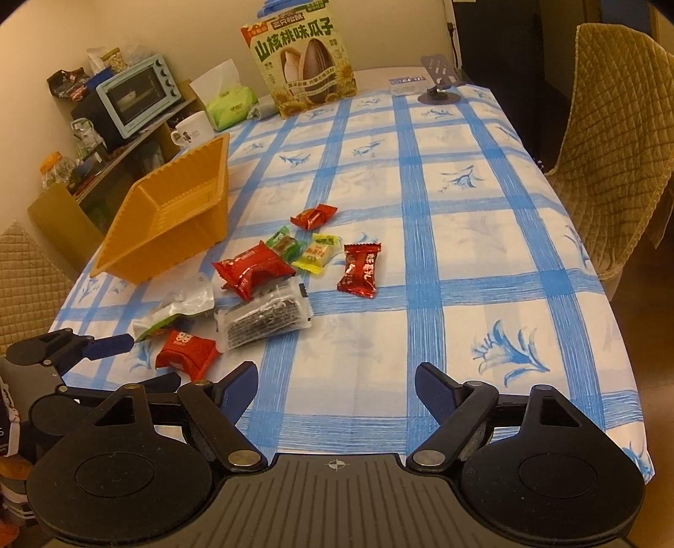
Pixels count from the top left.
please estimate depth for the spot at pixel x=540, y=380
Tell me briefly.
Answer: About 17.9 cm.
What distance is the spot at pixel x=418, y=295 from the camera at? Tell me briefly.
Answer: Looks like 25.1 cm.
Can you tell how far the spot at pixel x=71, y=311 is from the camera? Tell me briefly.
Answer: 40.7 cm.
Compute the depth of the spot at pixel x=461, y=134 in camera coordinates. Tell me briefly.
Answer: It's about 40.2 cm away.
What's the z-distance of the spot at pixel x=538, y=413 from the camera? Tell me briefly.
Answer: Looks like 6.6 cm.
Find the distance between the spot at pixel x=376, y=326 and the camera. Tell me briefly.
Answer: Somewhere near 24.3 cm.
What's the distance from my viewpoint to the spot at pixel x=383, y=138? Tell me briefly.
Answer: Estimated at 43.8 cm.
